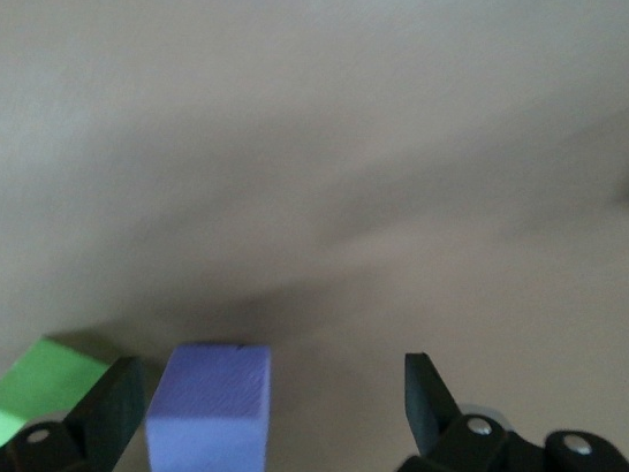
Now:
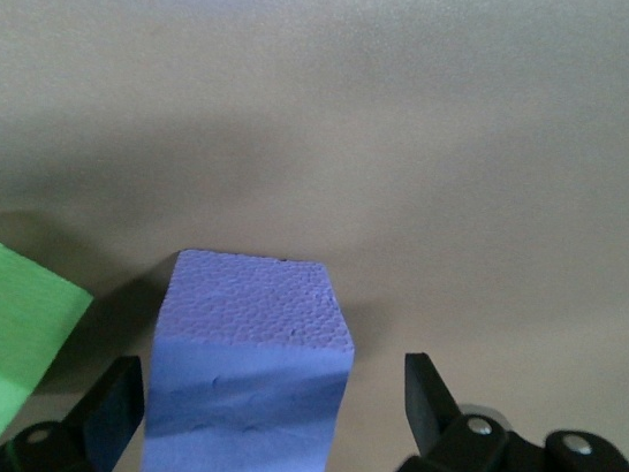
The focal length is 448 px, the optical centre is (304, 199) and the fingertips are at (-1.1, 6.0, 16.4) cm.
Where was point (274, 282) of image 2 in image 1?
[228, 367]
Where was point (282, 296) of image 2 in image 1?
[229, 379]
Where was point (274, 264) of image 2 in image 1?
[233, 351]
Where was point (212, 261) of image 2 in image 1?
[192, 354]
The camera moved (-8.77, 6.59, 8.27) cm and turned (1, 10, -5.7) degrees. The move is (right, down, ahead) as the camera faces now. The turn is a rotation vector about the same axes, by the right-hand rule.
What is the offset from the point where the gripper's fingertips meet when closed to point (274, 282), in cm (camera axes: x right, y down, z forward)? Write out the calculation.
Match in image 1: (228, 367)
Lens distortion: small
Without the rotation = (228, 367) rotated by (-1, -10, 5.7) degrees = (125, 372)
Disparity in x = 125 − 274 = -149 px
Pixels from centre = 125 − 304 = -179 px
Depth = (focal length × move right − pixels from centre × move ahead) ÷ disparity = (448 × (-8.77) − (-179) × 8.27) ÷ (-149) = (-3928.96 − (-1480.33)) ÷ (-149) = -2448.63 ÷ (-149) = 16.4 cm
Right of the camera = (x − centre x) × depth ÷ focal length = (274 − 304) × 16.4 ÷ 448 = -1.1 cm
Down from the camera = (y − centre y) × depth ÷ focal length = (282 − 199) × 16.4 ÷ 448 = 3.0 cm
Offset = (right, down, depth) − fingertips = (-1.1, 3.0, 16.4) − (-1.1, 6.0, 16.4) = (0.0, -3.0, 0.0) cm
Between the fingers? no
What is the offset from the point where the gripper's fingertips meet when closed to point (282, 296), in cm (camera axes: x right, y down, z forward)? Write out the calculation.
Match in image 1: (229, 379)
Lens distortion: small
Without the rotation = (229, 379) rotated by (-1, -10, 5.7) degrees = (125, 385)
Disparity in x = 125 − 282 = -157 px
Pixels from centre = 125 − 304 = -179 px
Depth = (focal length × move right − pixels from centre × move ahead) ÷ disparity = (448 × (-8.77) − (-179) × 8.27) ÷ (-157) = (-3928.96 − (-1480.33)) ÷ (-157) = -2448.63 ÷ (-157) = 15.6 cm
Right of the camera = (x − centre x) × depth ÷ focal length = (282 − 304) × 15.6 ÷ 448 = -0.8 cm
Down from the camera = (y − centre y) × depth ÷ focal length = (296 − 199) × 15.6 ÷ 448 = 3.4 cm
Offset = (right, down, depth) − fingertips = (-0.8, 3.4, 15.6) − (-1.1, 6.0, 16.4) = (0.3, -2.6, -0.8) cm
Between the fingers? no
